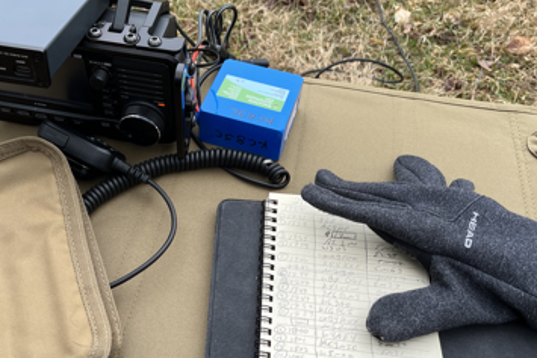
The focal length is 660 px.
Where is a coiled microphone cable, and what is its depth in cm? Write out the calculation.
Position in the image: (150, 171)
Edges: (38, 135), (289, 180)
Apparent size = √((289 - 38)² + (180 - 135)²) = 255 px
True size ≈ 19.7 cm
Distance from the camera = focal length · true size / apparent size = 660 · 19.7 / 255 = 51.0 cm
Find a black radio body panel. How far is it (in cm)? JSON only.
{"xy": [76, 86], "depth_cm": 49.7}
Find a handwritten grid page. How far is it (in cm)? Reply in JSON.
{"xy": [338, 336], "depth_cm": 42.8}
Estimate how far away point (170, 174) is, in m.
0.535
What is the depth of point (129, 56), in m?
0.461
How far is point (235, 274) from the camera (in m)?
0.468
